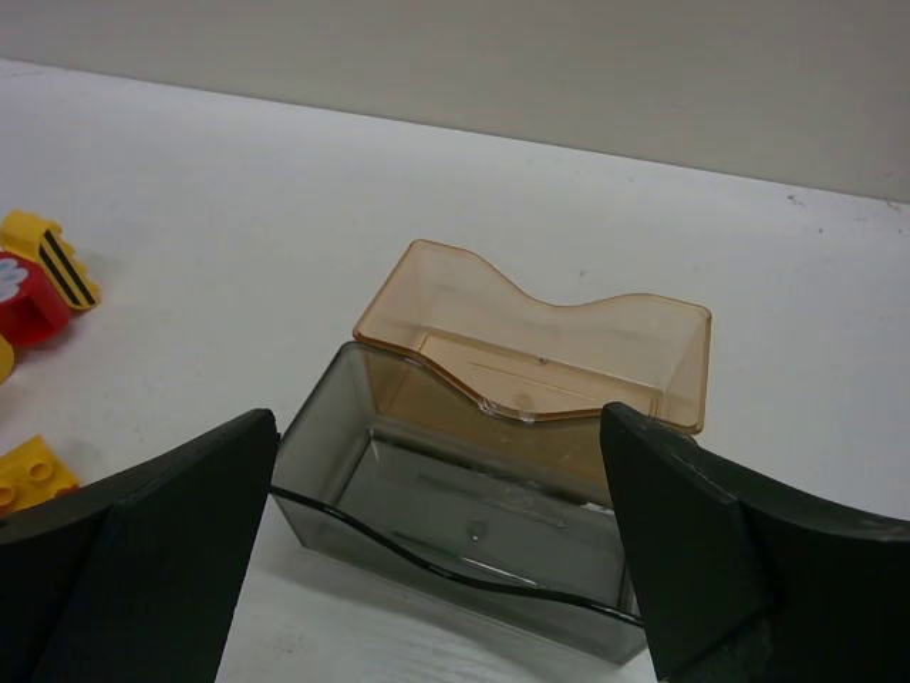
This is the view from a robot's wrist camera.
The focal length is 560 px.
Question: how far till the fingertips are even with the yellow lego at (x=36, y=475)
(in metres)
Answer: About 0.036 metres

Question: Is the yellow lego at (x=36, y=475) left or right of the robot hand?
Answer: Left

